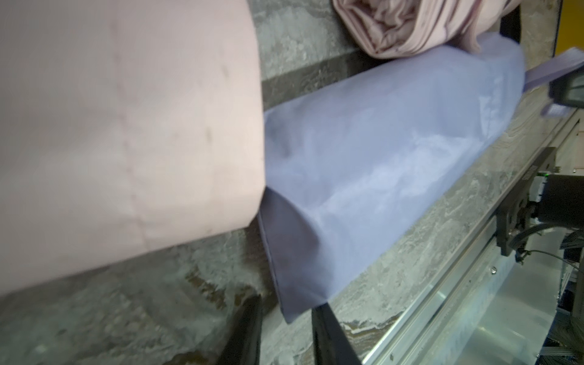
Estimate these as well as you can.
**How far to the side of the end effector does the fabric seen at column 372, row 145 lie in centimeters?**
3.1 right

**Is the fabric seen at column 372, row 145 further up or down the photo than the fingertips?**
up

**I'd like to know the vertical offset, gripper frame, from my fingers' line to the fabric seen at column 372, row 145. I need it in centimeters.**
6.7 up

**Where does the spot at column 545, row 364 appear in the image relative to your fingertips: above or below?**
below

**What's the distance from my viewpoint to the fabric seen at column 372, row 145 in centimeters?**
7.4

